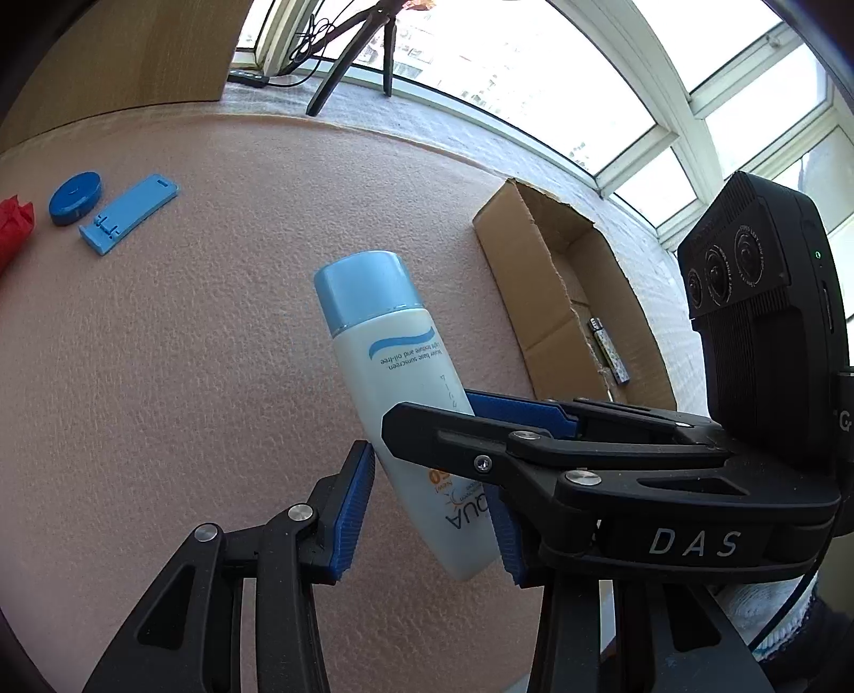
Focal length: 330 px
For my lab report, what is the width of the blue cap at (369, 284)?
The physical width of the blue cap at (369, 284) comes out to 3.9 centimetres.
